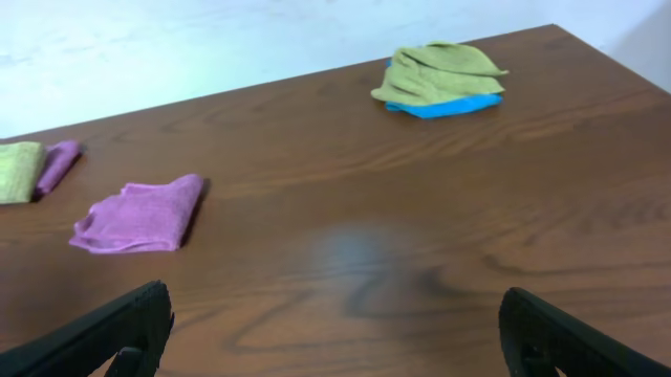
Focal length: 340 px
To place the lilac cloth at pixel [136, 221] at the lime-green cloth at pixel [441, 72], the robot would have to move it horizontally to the right in the image.
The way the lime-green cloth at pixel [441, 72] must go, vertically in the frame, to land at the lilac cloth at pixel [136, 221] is down.
